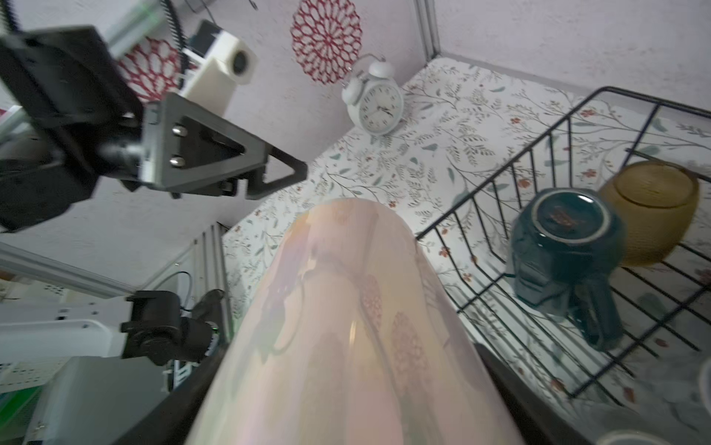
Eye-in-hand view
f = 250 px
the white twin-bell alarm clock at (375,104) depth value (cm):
50.2
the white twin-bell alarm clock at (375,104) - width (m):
0.113
